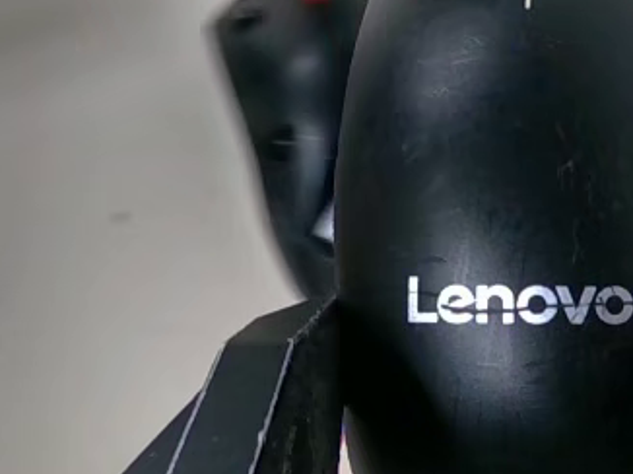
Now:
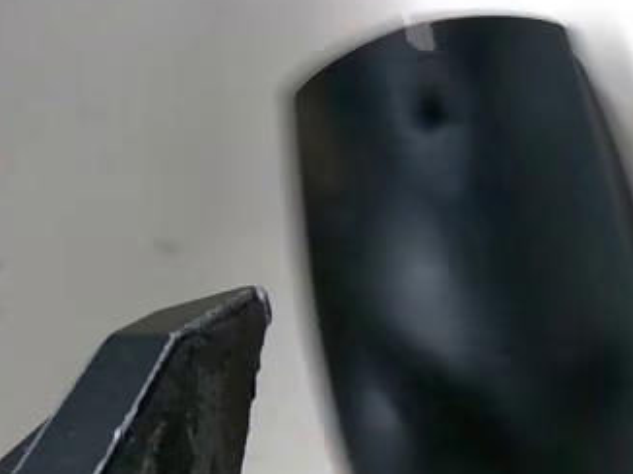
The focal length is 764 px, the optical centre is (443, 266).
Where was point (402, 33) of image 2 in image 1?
moved
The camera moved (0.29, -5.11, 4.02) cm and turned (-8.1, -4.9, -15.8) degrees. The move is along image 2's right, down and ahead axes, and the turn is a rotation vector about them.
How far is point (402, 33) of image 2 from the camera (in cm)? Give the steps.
In image 1: it moved, so can't triangulate
Estimated depth ≈ 14.2 cm
